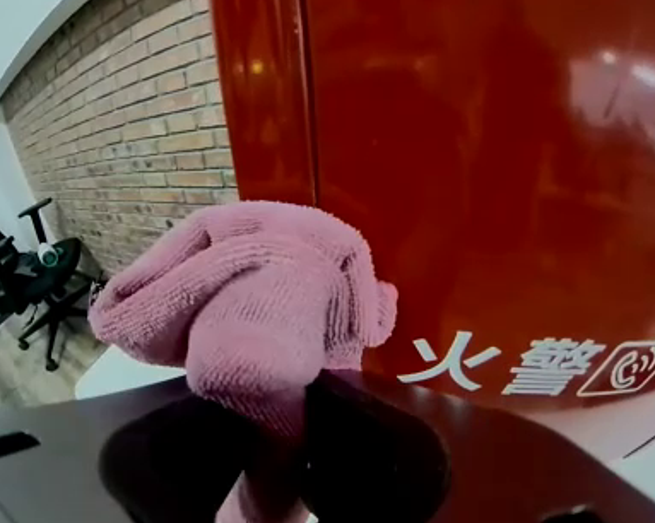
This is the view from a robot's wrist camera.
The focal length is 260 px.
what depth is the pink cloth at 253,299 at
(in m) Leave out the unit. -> 0.078
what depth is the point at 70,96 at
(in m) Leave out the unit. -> 0.580
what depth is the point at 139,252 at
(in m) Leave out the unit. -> 0.999
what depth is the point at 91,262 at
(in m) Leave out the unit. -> 1.252
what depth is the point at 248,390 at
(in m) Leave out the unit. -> 0.069
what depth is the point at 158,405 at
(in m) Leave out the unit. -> 0.059
